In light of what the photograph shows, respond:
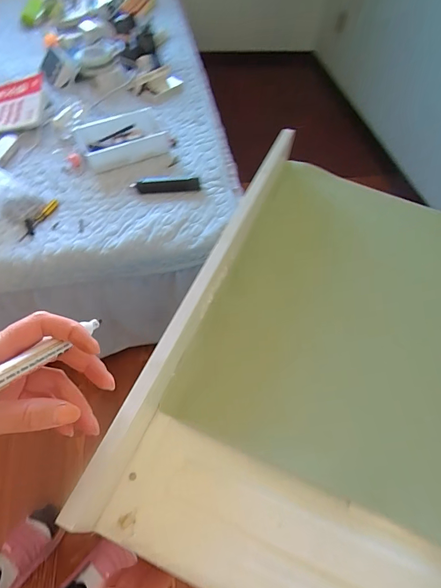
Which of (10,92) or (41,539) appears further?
(10,92)

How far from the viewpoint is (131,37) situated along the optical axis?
115.7cm

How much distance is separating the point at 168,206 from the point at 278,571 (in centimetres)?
73.0

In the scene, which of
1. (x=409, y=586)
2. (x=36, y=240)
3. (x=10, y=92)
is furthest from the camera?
(x=10, y=92)

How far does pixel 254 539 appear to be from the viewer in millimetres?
257

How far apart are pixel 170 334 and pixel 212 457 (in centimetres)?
10.8

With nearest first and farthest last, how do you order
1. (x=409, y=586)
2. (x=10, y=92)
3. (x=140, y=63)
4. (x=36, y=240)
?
1. (x=409, y=586)
2. (x=36, y=240)
3. (x=10, y=92)
4. (x=140, y=63)

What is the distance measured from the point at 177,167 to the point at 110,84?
0.511 metres

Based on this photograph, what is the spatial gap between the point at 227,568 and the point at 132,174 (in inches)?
33.65

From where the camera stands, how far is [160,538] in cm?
25.3

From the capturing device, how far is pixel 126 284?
0.806 metres

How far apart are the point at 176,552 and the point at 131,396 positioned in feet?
0.374

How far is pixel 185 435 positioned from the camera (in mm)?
298

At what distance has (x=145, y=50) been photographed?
3.906 ft

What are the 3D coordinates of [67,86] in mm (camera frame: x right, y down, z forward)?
(-501, -682, 1144)

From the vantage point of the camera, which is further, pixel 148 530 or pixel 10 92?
pixel 10 92

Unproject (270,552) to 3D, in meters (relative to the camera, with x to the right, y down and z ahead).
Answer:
(0.037, 0.188, 0.254)

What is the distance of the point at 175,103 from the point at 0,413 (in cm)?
110.6

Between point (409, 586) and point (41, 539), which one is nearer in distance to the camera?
point (409, 586)

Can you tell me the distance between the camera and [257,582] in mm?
243

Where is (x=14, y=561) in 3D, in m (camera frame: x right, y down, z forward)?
(-0.448, 0.582, 0.759)

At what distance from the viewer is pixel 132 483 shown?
10.78 inches

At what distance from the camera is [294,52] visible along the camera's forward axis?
86.32 inches
